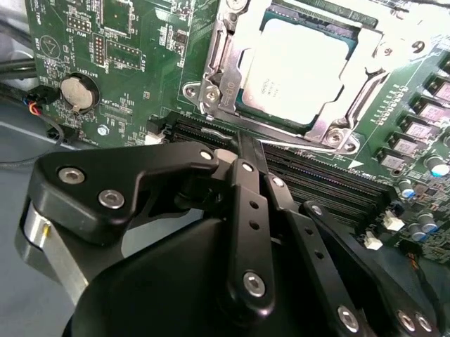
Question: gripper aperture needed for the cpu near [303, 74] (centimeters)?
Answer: 4.5 cm.

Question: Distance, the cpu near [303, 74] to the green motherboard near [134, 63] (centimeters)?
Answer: 9.1 cm.

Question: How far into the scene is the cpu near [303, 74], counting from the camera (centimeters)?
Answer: 13.2 cm.

